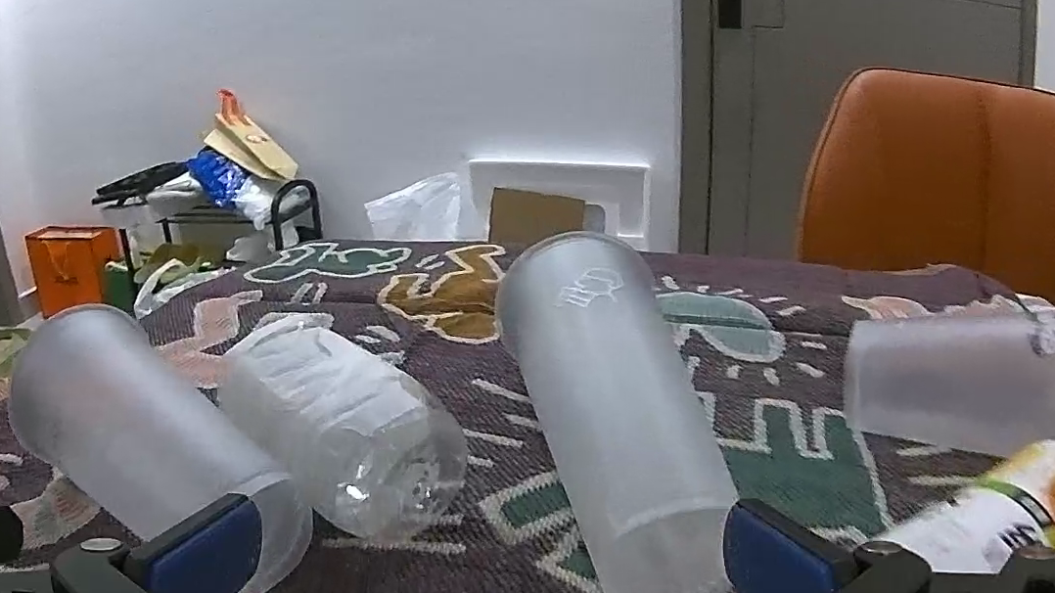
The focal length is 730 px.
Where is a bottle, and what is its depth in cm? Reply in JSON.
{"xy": [370, 447], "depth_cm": 25.5}
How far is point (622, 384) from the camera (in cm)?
26.4
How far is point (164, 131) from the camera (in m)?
2.047
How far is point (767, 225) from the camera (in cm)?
163.7
